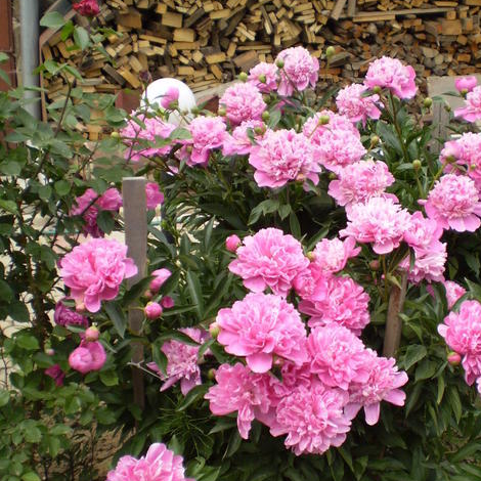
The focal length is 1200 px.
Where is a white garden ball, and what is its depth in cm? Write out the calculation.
Location: (163, 90)
Edges: (146, 88), (195, 105)
Apparent span = √((195 - 146)² + (105 - 88)²) = 52 px
True span ≈ 20.3 cm
Depth = focal length × true span / apparent span = 1200 × 20.3 / 52 = 468.5 cm
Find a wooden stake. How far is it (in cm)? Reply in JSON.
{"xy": [388, 352], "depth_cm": 206.5}
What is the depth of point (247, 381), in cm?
187.8
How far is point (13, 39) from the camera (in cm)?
569.9
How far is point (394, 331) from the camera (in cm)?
205.0
